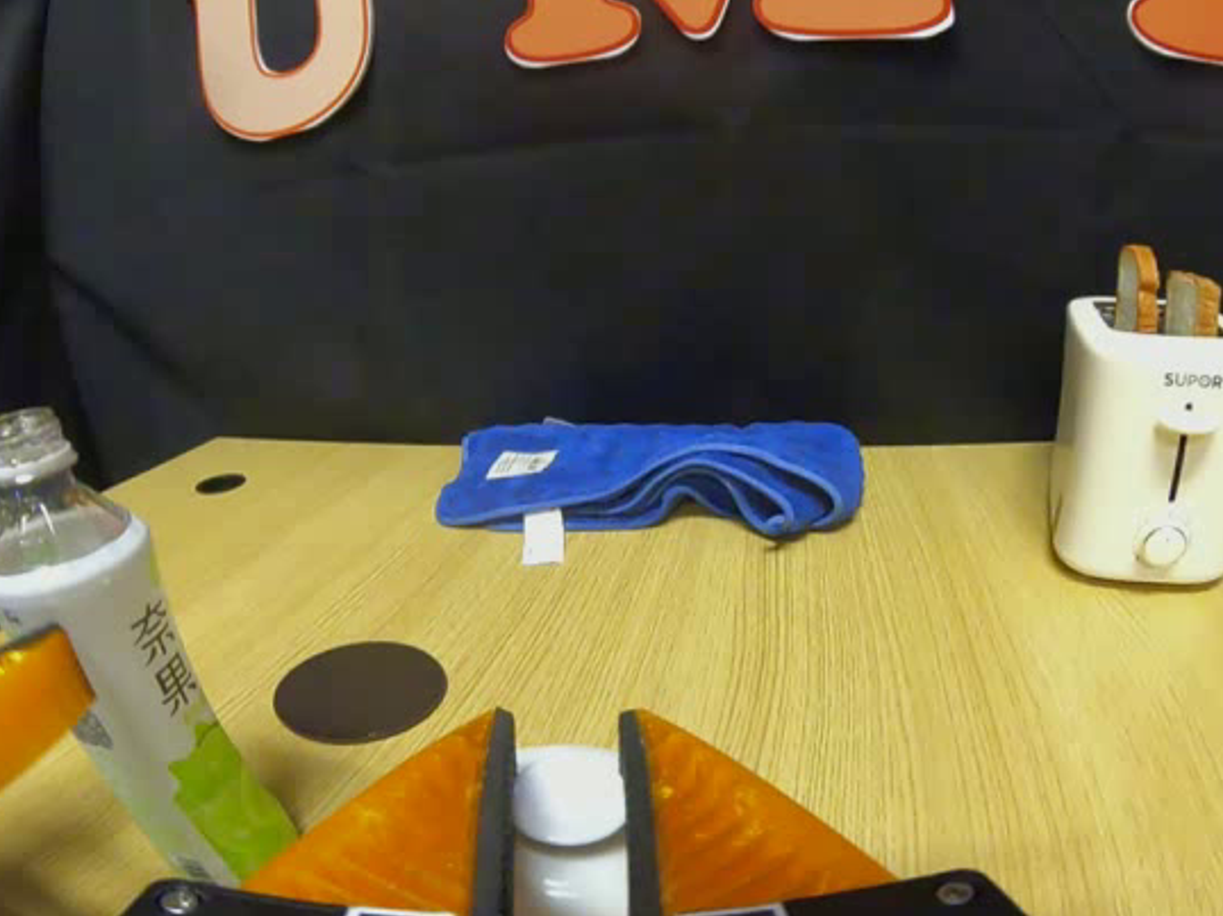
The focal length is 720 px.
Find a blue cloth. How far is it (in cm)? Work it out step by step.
Position in the image: (653, 476)
Endpoints: (438, 502), (861, 462)
Span in pixels = √((861 - 438)² + (502 - 462)²) = 425 px
Physical span ≈ 31.0 cm
Depth = focal length × physical span / span in pixels = 720 × 31.0 / 425 = 52.5 cm
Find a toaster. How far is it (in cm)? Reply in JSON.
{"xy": [1162, 464], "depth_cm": 25.8}
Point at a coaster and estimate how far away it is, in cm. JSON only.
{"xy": [360, 689], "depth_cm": 32.4}
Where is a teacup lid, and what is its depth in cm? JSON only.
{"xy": [569, 892], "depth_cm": 9.1}
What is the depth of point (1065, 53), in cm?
34.6
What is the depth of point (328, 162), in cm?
61.6
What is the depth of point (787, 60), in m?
0.439
